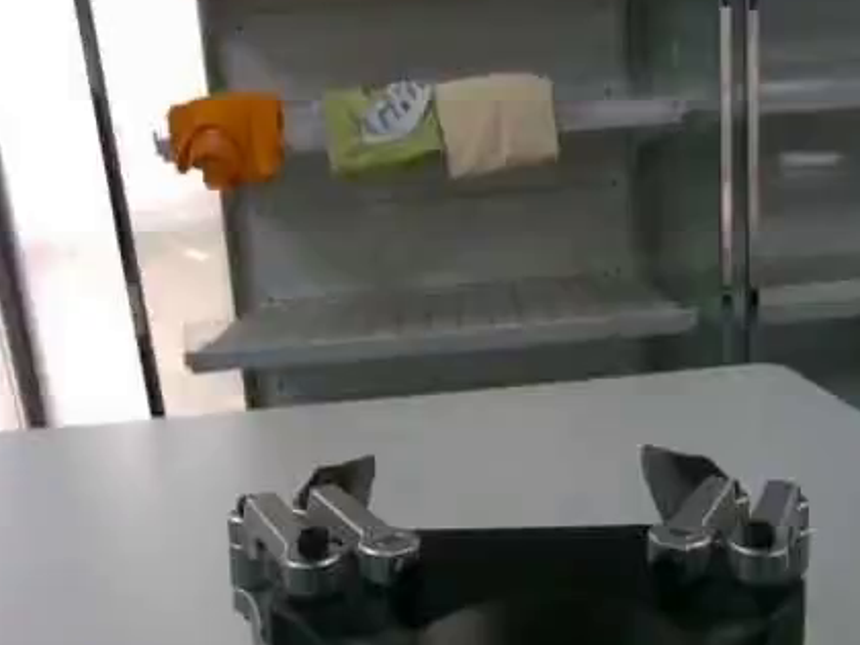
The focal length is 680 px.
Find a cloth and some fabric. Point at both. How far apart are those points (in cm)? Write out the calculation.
Cloth: pixel (496, 107), depth ≈ 112.4 cm
Fabric: pixel (381, 127), depth ≈ 111.7 cm
Gap in the image plane ≈ 19.2 cm
Depth gap = 112.4 − 111.7 = 0.7 cm
Total distance = √(gap in the image plane² + depth gap²) = √(19.2² + 0.7²) = 19.2 cm
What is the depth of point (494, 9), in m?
1.466
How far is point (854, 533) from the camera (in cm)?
37.0
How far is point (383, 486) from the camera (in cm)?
47.6
